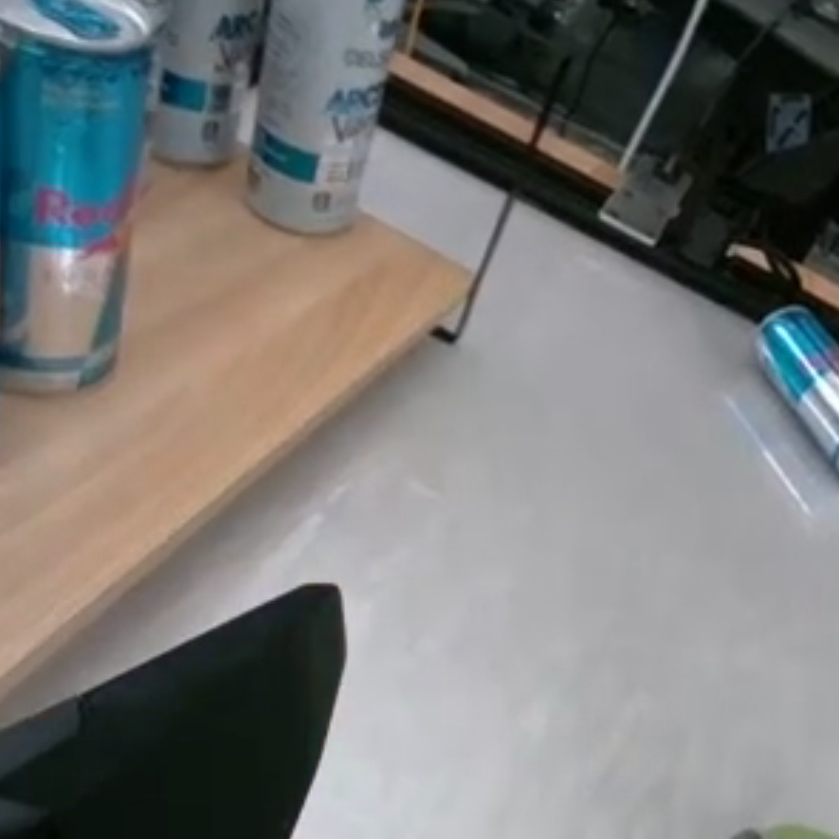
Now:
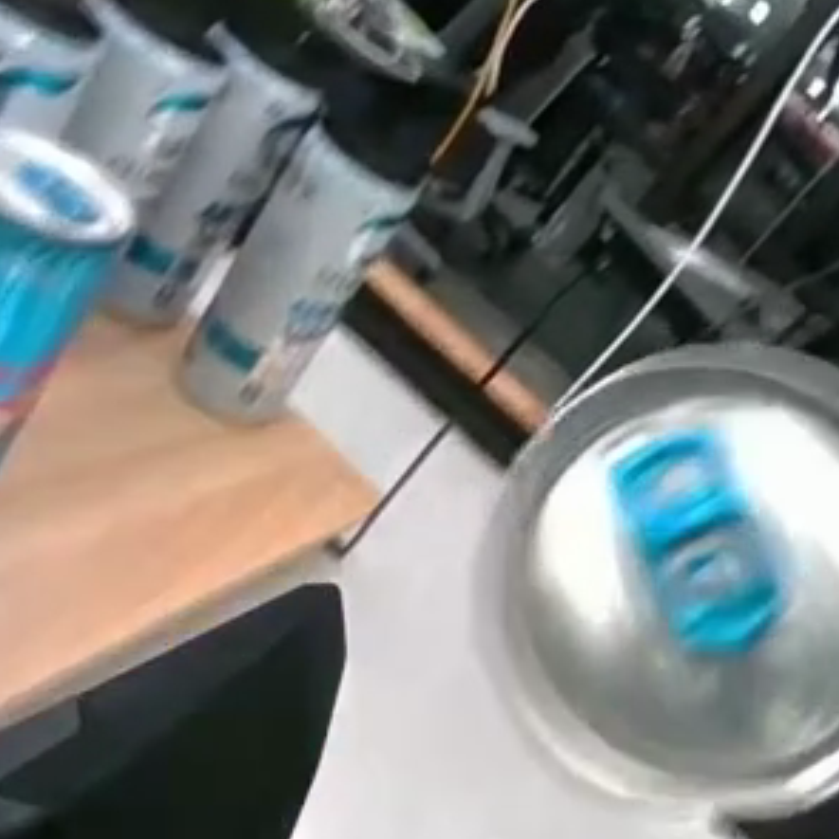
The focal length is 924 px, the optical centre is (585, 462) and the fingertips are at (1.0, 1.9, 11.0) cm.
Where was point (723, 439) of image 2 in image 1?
out of view
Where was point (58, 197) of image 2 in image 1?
[73, 19]
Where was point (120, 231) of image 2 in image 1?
[144, 39]
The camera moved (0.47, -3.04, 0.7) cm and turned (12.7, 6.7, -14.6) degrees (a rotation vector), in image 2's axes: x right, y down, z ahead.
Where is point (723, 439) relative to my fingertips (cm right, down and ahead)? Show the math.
Same point in image 1: out of view, so can't triangulate
Depth ≈ 9.8 cm
Right of the camera = (x − centre x) × depth / focal length = (723 − 585) × 9.8 / 924 = 1.5 cm
Down from the camera = (y − centre y) × depth / focal length = (439 − 462) × 9.8 / 924 = -0.2 cm
From the fingertips = (right, down, depth) − fingertips = (1.5, -0.2, 9.8) − (1.0, 1.9, 11.0) = (0.5, -2.1, -1.2) cm
Would the fingertips close on that exact spot? no
